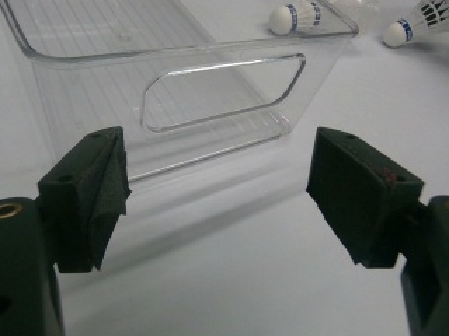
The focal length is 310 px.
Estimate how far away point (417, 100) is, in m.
0.297
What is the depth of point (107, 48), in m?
0.231
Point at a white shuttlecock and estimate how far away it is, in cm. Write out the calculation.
Pixel: (296, 17)
Endpoints: (269, 20), (322, 13)
Apparent size = √((322 - 269)² + (20 - 13)²) = 53 px
Physical size ≈ 5.2 cm
Distance from the camera = focal length × physical size / apparent size = 310 × 5.2 / 53 = 30.4 cm
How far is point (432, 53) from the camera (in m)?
0.385
